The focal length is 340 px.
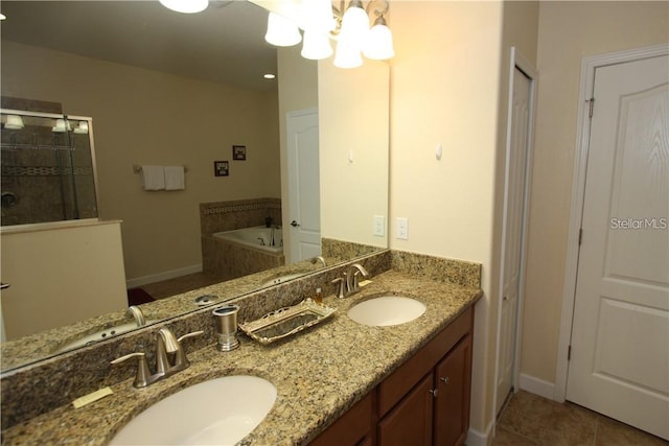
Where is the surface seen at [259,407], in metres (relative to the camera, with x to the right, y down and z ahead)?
(-0.21, 0.52, 0.95)

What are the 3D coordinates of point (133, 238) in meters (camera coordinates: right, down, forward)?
(-0.61, 0.05, 1.01)

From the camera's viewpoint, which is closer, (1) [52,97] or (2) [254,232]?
(1) [52,97]

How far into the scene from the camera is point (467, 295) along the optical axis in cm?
161

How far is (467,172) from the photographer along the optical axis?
1614 millimetres

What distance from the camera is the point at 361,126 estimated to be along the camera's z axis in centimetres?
185

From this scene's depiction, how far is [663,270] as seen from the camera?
1802 millimetres

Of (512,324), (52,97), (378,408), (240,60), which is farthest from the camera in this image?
(512,324)

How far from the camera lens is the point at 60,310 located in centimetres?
86

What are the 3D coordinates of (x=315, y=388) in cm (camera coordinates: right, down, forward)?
(-5, 44, 90)

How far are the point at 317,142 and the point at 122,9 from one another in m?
0.89

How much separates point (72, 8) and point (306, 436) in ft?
4.06

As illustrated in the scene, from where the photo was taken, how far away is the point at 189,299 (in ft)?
3.75

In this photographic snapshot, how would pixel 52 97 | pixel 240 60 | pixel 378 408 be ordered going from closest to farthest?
pixel 52 97 < pixel 378 408 < pixel 240 60

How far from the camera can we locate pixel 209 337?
1.12m

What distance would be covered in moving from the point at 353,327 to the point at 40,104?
114 centimetres

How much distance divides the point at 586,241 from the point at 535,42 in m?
1.22

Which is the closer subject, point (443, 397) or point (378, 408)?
point (378, 408)

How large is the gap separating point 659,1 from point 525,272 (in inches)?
61.5

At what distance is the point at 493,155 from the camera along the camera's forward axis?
154 centimetres

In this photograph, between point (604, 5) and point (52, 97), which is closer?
point (52, 97)

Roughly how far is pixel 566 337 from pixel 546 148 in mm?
1198

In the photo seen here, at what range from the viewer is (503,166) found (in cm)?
165
